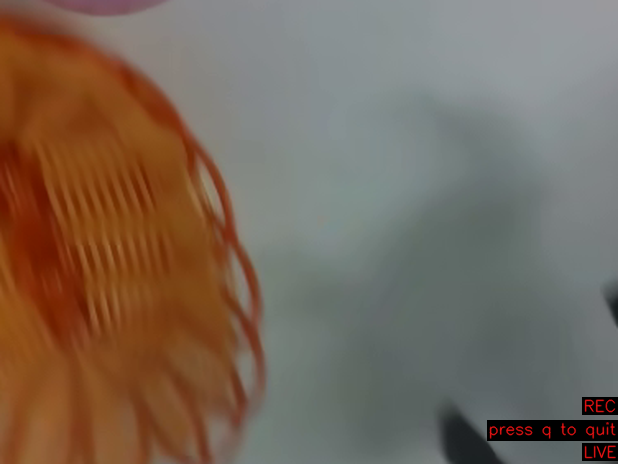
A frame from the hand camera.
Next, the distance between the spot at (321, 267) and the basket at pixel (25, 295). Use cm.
Around 10.3 cm
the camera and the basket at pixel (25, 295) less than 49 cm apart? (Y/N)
Y
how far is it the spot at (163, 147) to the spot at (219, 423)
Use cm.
Around 10.9 cm
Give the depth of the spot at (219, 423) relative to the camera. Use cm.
Around 35.7 cm
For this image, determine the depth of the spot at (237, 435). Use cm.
Around 38.9 cm
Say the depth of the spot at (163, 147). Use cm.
Around 30.5 cm
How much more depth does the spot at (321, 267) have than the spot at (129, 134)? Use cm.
Around 5.6 cm
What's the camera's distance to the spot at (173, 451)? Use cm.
Around 34.3 cm
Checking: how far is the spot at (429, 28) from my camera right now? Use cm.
Around 32.0 cm
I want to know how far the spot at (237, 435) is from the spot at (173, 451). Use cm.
Around 4.9 cm
